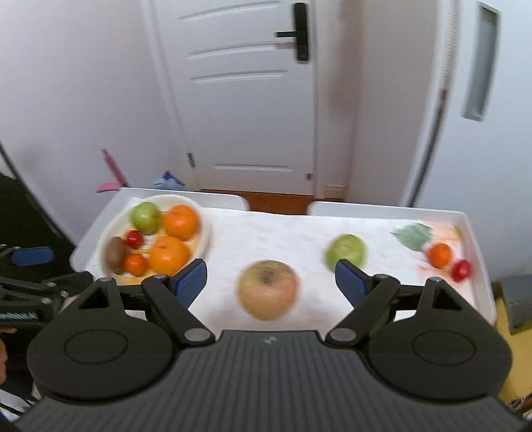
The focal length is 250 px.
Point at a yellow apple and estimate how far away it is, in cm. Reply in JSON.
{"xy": [268, 289], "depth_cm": 25.3}
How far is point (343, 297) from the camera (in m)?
0.297
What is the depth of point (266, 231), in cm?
38.7
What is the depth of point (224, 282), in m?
0.328
